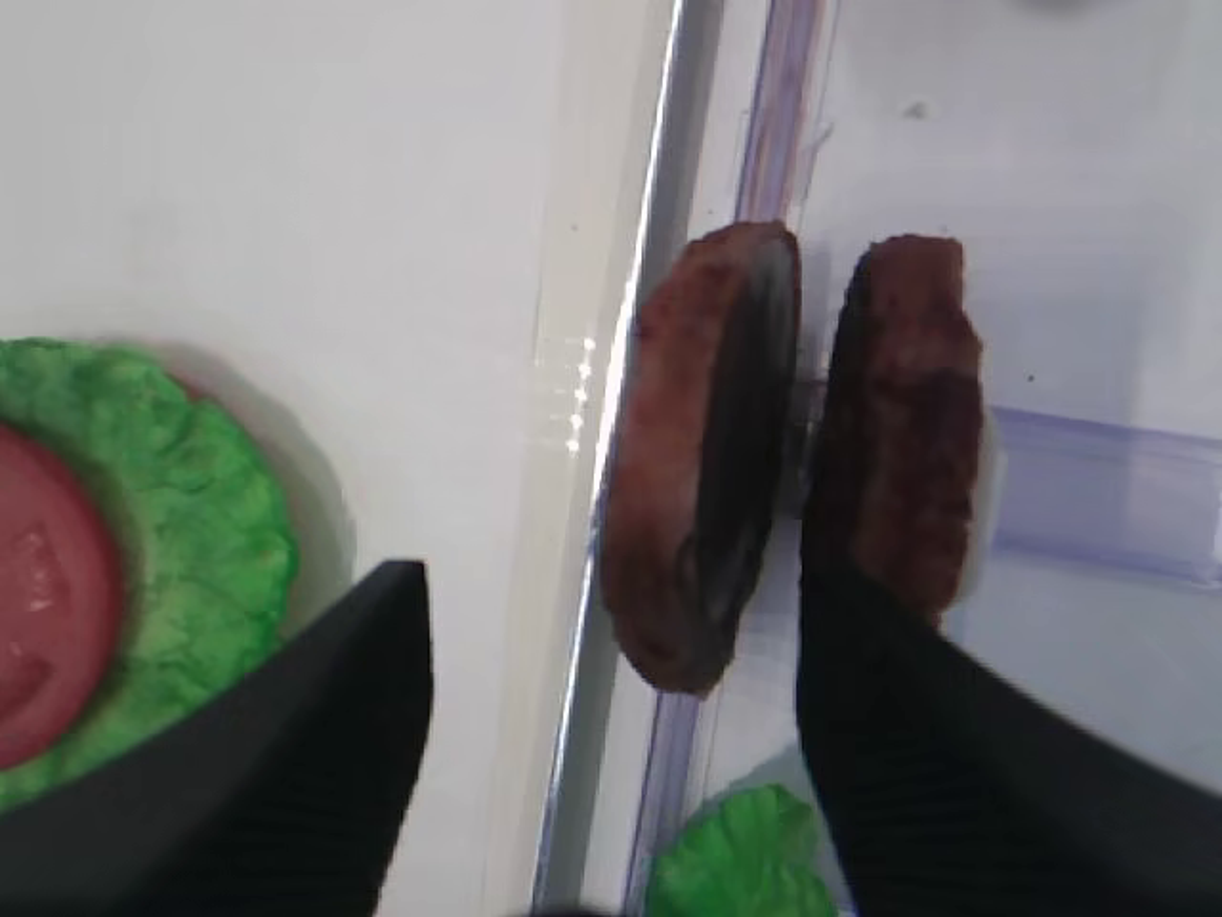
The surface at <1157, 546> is 0mm above the tabletop.
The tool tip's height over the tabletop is 108mm.
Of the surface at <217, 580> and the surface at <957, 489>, the surface at <217, 580> is lower.
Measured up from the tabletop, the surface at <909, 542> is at 94mm.
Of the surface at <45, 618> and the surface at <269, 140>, the surface at <45, 618> is higher.
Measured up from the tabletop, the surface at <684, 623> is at 83mm.
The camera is 228mm above the tabletop.
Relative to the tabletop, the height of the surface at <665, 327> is 86mm.
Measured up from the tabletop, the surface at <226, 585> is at 21mm.
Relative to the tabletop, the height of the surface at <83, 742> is 24mm.
